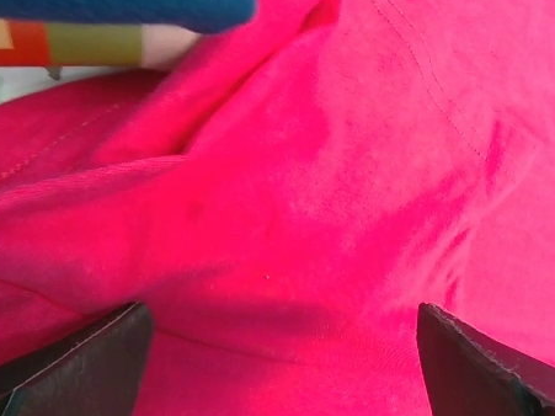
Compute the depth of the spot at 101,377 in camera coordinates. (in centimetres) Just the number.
11.3
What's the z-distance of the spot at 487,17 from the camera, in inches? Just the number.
8.8
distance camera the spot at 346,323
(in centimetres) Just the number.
17.3
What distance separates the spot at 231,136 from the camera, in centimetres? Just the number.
15.8
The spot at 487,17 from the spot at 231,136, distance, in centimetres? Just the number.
14.7
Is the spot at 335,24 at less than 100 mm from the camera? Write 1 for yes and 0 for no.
0
